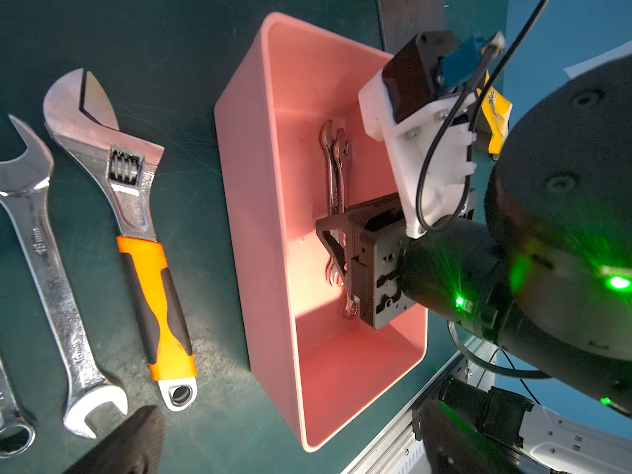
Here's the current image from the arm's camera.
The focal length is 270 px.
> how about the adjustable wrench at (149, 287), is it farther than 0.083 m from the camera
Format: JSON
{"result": true}
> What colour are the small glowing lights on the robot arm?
Green
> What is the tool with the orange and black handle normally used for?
Turning nuts and bolts
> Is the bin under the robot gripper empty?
No, there are metal tools inside it.
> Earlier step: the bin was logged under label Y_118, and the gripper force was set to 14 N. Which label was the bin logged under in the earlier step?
Y_118
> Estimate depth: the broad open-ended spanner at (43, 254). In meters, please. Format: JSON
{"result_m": 0.130}
